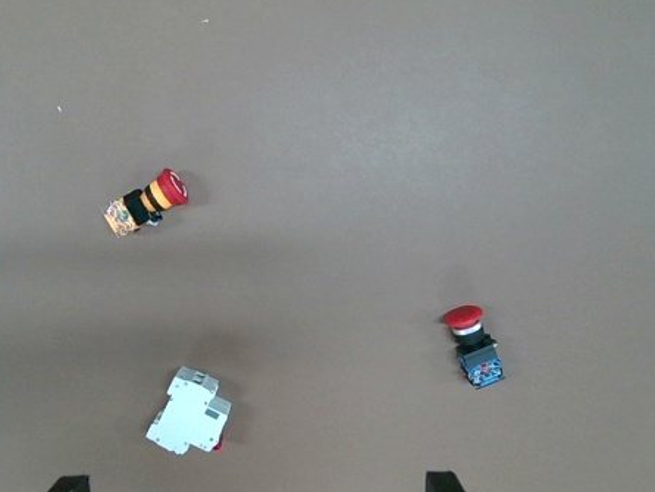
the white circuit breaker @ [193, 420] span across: 6 centimetres
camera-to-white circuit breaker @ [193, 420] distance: 57 centimetres
